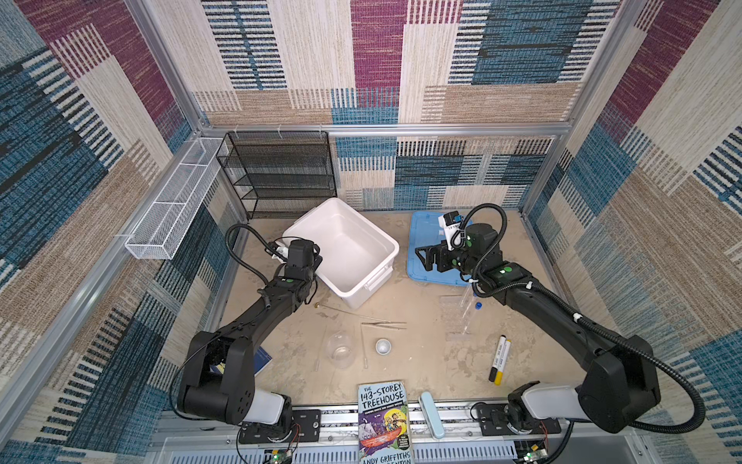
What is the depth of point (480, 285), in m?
0.627
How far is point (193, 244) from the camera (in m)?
0.917
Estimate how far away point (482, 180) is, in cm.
118.7
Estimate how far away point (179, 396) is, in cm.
43.3
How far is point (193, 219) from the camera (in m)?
0.753
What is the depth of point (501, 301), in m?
0.600
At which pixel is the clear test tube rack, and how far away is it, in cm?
(458, 324), 90.9 cm
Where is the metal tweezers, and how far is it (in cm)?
(386, 324), 91.8 cm
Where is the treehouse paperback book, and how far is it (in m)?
(382, 401), 0.757 m
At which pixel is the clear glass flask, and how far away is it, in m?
(341, 348), 0.885 m
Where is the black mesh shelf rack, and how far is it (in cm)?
(264, 168), 110.6 cm
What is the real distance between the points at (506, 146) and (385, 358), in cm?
84.4
